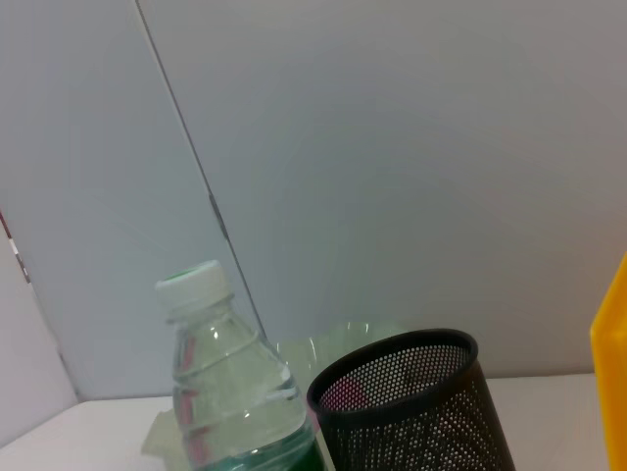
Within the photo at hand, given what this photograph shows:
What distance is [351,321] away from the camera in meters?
0.532

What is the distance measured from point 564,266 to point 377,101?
0.589ft

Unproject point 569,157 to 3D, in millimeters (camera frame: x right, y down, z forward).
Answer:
(162, -52, 389)

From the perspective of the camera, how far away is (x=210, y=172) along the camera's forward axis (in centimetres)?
57.0

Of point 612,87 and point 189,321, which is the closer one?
point 189,321

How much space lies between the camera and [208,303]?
266 millimetres

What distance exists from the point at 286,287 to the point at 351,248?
8.9 centimetres

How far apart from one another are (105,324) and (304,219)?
365 millimetres

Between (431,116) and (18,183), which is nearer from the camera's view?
(431,116)

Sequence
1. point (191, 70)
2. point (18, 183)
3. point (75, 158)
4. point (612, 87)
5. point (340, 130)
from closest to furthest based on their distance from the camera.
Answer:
1. point (612, 87)
2. point (340, 130)
3. point (191, 70)
4. point (75, 158)
5. point (18, 183)

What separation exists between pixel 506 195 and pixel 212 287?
0.241 m

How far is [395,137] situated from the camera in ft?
1.481

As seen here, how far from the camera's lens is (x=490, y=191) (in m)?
0.425

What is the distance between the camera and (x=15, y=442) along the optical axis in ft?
2.511

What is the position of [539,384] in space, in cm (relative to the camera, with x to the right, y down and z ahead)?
(15.9, 10.7, 43.4)

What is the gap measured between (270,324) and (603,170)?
13.24 inches

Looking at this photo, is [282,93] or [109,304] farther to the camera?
[109,304]

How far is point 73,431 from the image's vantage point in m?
0.719

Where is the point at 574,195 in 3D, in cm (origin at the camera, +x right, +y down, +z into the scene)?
(16.8, -2.7, 39.5)

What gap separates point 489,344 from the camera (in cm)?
46.4

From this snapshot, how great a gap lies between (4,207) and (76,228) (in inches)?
6.00

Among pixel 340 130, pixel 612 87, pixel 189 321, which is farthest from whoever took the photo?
pixel 340 130

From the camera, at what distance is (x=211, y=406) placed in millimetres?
263
